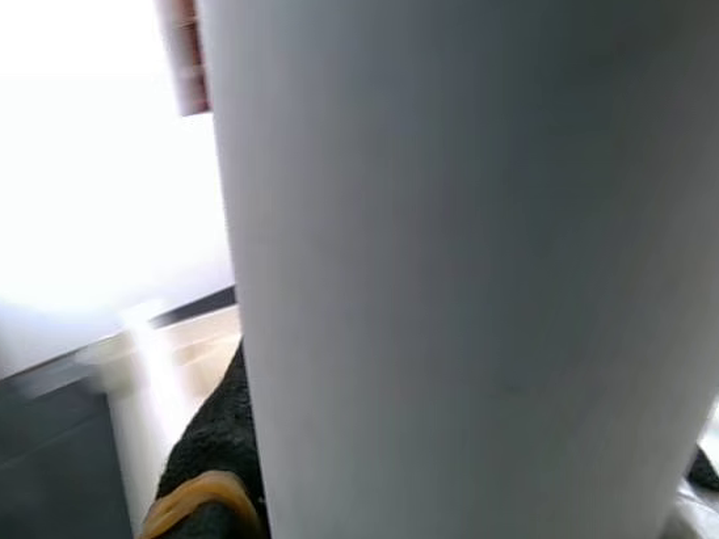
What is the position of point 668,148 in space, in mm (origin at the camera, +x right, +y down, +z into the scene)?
(23, -9, 40)

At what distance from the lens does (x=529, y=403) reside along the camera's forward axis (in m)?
0.049

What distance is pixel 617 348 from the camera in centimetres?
4.7

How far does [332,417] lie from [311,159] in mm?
27

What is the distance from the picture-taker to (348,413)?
5.4 cm

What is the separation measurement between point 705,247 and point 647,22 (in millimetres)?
20

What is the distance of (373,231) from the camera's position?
46 millimetres

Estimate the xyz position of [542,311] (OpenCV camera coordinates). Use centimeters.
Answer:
(1.6, 0.4, 4.5)

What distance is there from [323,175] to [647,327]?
32 millimetres

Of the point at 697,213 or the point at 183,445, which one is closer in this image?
the point at 697,213

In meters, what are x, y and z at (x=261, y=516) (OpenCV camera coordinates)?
(-0.012, 0.030, 0.065)

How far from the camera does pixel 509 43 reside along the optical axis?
0.038 metres

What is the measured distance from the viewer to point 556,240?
42mm

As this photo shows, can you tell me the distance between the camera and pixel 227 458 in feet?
0.210

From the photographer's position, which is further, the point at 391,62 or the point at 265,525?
the point at 265,525

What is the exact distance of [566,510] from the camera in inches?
2.17

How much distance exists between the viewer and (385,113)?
0.137 ft

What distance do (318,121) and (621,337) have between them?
32mm

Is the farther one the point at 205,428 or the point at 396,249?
the point at 205,428

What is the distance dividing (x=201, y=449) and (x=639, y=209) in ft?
0.178
